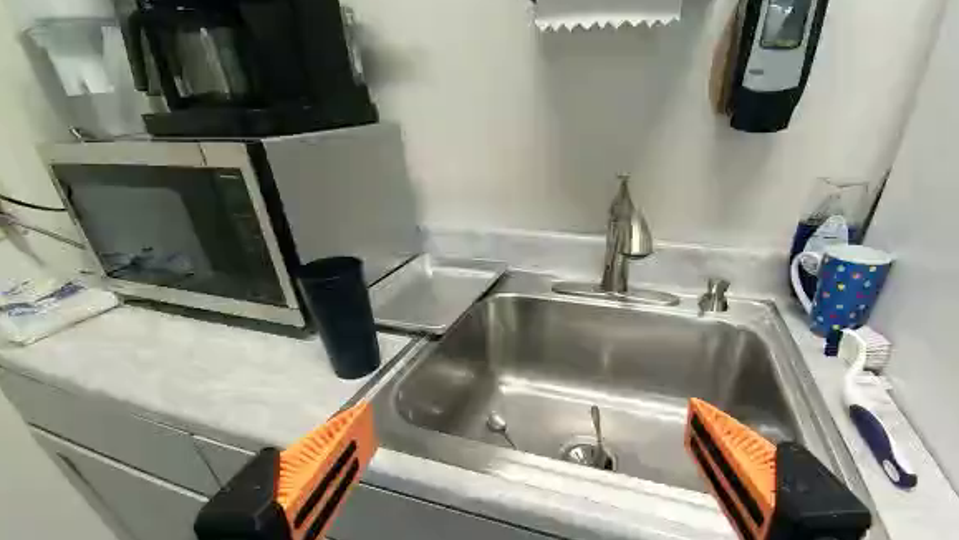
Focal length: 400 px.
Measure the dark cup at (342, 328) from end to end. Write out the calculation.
Actual size ≈ 17.6 cm
Edges: (328, 259), (353, 378)
Size in pixels = √((353 − 328)² + (378 − 259)²) = 122 px
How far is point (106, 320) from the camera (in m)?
0.766
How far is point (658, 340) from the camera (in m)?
0.792
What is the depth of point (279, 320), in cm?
67.8
